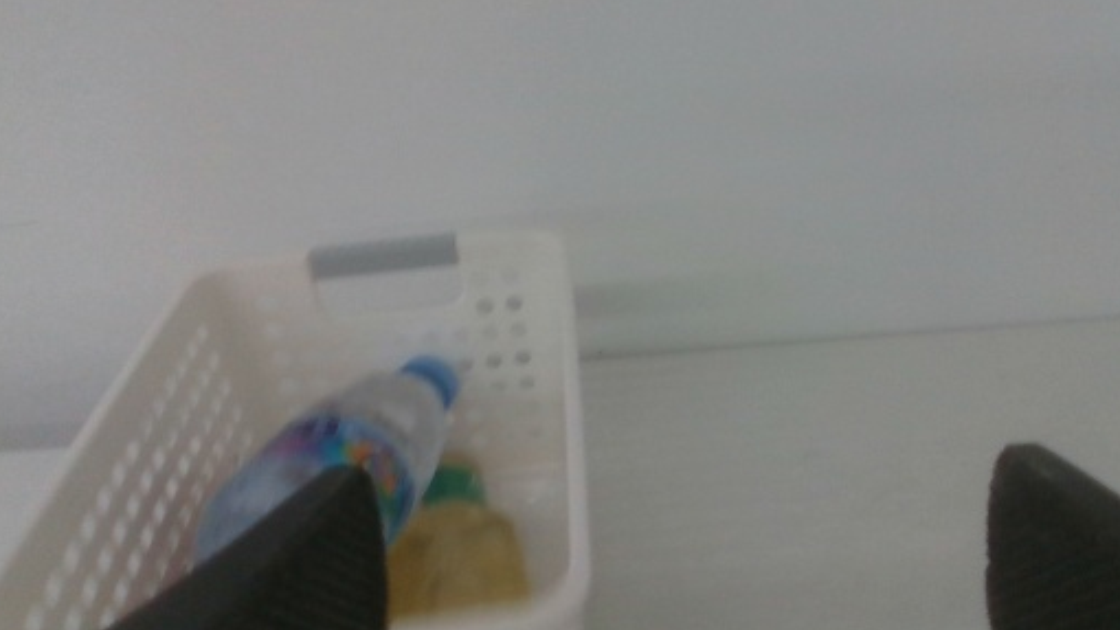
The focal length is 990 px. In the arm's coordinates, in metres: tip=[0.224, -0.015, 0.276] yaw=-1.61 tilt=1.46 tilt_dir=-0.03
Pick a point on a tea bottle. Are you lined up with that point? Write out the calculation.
Tea bottle: at (464, 545)
Spot straight below the gripper: below the picture
Error right in the picture ≈ -0.098 m
Error up in the picture ≈ 0.237 m
Picture right, in the arm's axes = (cos(yaw), sin(yaw)) = (cos(-1.61), sin(-1.61)) = (-0.039, -0.999)
Picture up, in the arm's axes = (-sin(yaw), cos(yaw)) = (0.999, -0.039)
Move = error right · picture right + error up · picture up = -0.098 · (-0.039, -0.999) + 0.237 · (0.999, -0.039) = (0.241, 0.089) m
Target = tip + move = (0.224, -0.015) + (0.241, 0.089) = (0.465, 0.074) m
Distance to move = √(0.241² + 0.089²) = 0.257 m
Lined up (within 0.02 m)? 0.257 ≥ 0.02, so no
